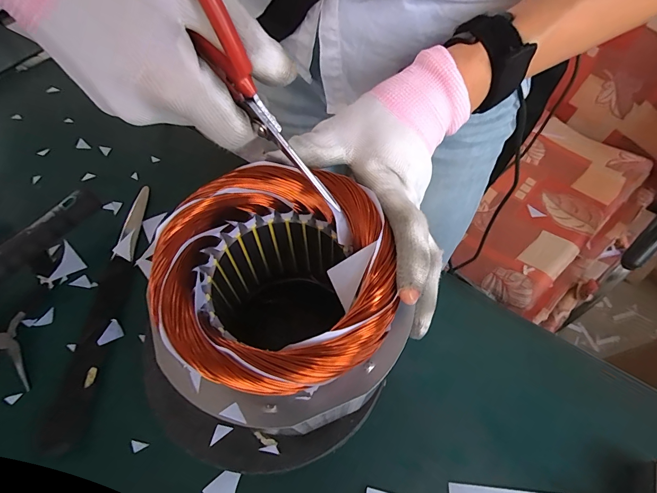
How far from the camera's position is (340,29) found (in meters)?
0.292

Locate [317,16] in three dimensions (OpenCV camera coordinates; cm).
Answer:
(-0.9, -19.5, 30.5)

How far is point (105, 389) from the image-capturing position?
0.274 m

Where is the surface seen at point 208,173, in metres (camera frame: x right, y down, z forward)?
(-0.131, -0.080, 0.396)

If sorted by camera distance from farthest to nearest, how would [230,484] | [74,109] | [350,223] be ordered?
[74,109], [230,484], [350,223]

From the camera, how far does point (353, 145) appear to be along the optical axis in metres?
0.220

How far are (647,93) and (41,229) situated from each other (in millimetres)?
934

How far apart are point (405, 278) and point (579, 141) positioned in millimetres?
748

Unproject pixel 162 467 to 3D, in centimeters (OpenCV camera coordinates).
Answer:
(-11.9, 15.8, 25.9)

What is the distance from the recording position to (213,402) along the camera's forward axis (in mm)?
180

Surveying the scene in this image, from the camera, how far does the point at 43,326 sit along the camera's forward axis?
0.306 m

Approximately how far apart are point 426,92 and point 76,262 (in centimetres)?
33.0

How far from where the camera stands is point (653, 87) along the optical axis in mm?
649

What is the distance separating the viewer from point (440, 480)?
0.261m

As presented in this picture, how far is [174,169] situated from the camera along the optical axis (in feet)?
1.305

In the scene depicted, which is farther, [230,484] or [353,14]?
[353,14]

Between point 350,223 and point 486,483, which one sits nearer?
point 350,223

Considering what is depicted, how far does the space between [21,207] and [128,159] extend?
113 millimetres

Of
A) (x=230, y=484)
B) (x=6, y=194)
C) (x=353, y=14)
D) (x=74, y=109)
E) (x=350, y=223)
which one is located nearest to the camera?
(x=350, y=223)

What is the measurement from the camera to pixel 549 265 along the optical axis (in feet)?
1.865

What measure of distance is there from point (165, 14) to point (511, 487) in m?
0.352

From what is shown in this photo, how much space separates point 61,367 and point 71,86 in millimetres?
362

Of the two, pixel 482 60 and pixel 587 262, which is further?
pixel 587 262
